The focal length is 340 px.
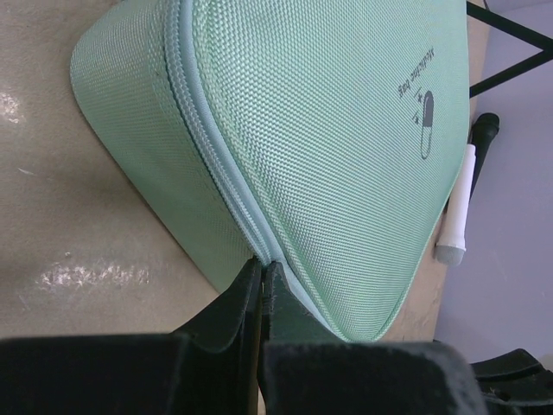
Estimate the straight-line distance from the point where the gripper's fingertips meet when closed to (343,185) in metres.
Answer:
0.051

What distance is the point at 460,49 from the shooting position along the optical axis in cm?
23.3

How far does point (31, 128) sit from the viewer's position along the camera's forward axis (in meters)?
0.142

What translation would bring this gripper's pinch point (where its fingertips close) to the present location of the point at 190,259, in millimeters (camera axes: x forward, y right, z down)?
(66, -50, 7)

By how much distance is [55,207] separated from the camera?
15.3 centimetres

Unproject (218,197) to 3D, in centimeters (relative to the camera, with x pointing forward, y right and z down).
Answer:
(12.7, -2.4, -0.5)

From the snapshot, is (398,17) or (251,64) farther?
(398,17)

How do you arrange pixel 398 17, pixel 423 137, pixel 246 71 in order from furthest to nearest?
pixel 423 137, pixel 398 17, pixel 246 71

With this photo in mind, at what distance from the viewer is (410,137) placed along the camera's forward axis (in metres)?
0.192

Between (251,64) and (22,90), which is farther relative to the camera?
(22,90)

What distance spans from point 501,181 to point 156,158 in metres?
0.745

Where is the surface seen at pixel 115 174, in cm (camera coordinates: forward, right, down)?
(17.2, -8.6, -1.9)

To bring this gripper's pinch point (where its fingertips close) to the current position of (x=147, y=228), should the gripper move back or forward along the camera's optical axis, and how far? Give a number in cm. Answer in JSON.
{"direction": "forward", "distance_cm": 4.1}

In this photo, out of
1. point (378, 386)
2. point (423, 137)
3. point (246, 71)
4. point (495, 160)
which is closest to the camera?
point (378, 386)

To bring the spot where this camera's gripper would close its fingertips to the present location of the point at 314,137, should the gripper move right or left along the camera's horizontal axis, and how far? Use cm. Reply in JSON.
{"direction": "right", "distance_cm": 2.1}

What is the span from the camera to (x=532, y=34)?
1.135 ft

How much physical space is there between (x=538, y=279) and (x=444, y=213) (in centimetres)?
22.4

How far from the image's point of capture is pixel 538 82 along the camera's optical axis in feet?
2.172

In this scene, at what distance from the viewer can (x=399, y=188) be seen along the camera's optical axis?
0.195 metres

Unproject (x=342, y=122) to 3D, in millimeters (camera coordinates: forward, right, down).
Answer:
(144, 26, -38)

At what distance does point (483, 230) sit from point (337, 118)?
688mm

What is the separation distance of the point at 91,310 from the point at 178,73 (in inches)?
5.40

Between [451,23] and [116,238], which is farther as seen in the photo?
[451,23]

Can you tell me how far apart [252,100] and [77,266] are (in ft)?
0.406

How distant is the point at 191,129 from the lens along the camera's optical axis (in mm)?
104

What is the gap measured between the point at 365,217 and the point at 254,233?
7.1 centimetres

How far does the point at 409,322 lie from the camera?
57.5 cm
